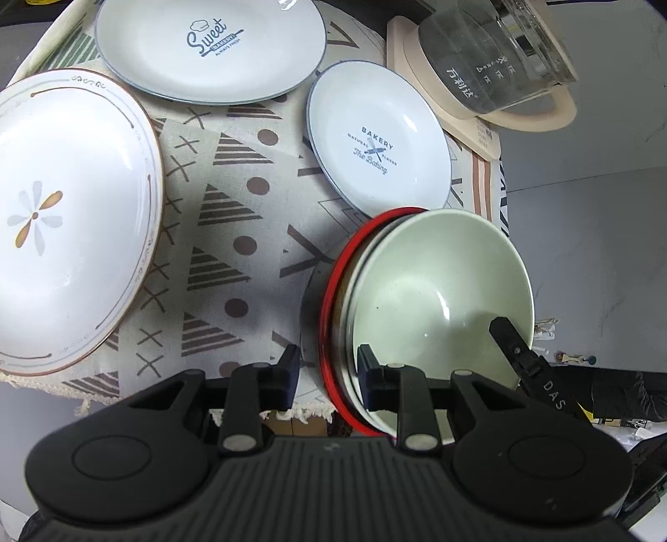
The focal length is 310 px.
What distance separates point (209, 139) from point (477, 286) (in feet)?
0.758

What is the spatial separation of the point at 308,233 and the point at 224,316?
95 mm

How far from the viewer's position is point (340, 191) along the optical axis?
248 mm

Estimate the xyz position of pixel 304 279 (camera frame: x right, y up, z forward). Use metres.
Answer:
(-0.022, -0.001, 0.252)

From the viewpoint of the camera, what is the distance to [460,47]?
9.42 inches

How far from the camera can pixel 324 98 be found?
243 millimetres

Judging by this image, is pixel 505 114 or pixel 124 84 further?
pixel 505 114

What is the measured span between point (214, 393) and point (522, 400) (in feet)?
0.311

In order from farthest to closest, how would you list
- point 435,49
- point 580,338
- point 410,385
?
1. point 580,338
2. point 435,49
3. point 410,385

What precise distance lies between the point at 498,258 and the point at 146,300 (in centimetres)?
24.4

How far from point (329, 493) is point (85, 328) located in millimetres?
185

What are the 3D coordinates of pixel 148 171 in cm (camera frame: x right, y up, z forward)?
(-11.6, 6.8, 16.5)

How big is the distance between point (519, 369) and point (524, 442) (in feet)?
0.465

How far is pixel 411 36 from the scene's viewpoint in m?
0.283

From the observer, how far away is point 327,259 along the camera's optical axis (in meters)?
0.264

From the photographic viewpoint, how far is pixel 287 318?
0.244m

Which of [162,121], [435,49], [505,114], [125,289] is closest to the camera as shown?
[125,289]

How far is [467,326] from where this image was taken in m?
0.219

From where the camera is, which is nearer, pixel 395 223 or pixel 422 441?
pixel 422 441

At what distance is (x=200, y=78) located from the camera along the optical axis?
20.2 centimetres

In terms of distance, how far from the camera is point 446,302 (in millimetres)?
223

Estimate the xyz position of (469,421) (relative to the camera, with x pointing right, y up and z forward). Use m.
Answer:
(0.037, -0.038, 0.070)

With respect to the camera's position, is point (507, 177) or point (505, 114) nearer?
point (505, 114)
